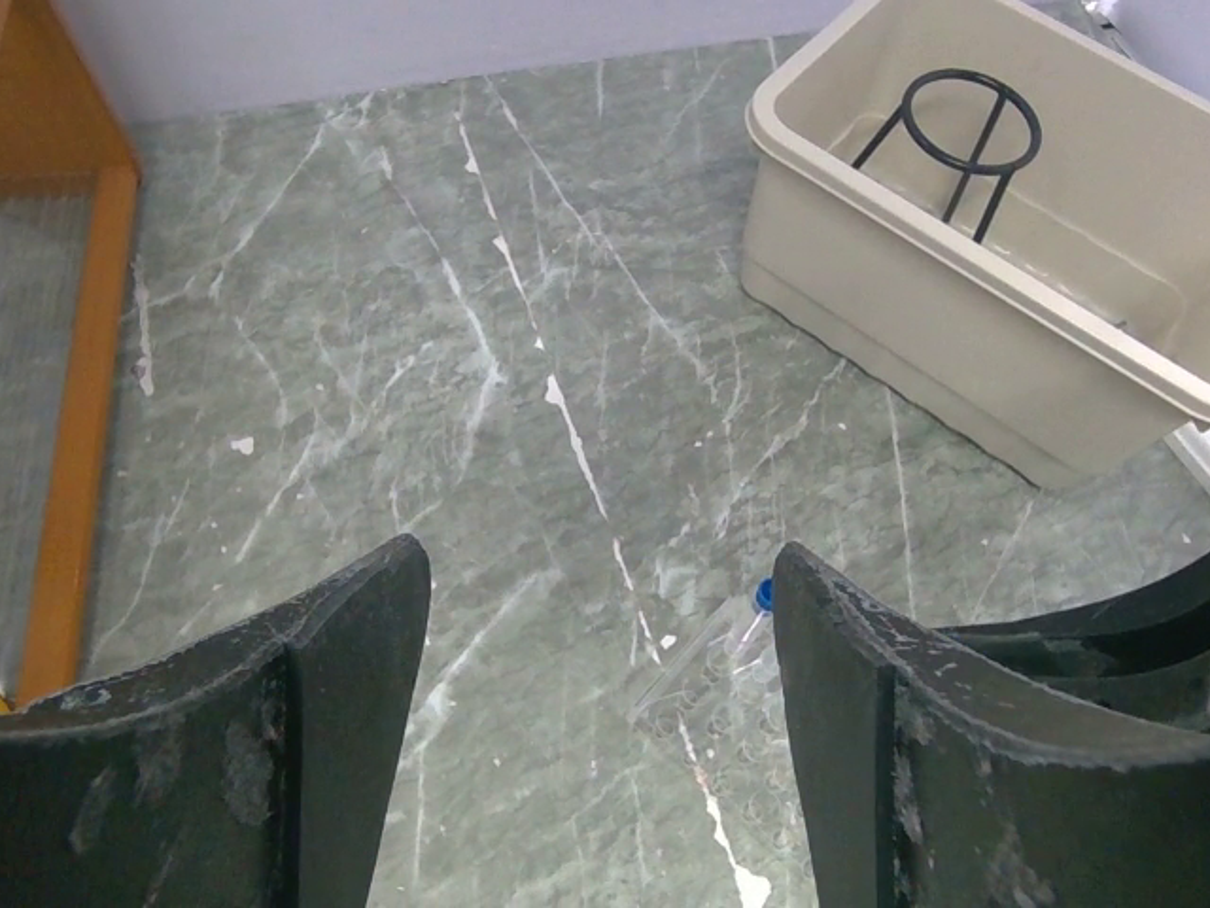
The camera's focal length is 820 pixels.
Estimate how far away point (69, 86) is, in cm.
45.2
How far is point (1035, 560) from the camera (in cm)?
48.0
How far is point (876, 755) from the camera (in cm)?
8.5
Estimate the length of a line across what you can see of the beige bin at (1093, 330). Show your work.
Physical span: about 23.2 cm
Edge pixels: (929, 409), (1116, 54)
Span in pixels = sqrt((1116 - 929)^2 + (409 - 54)^2) = 401 px
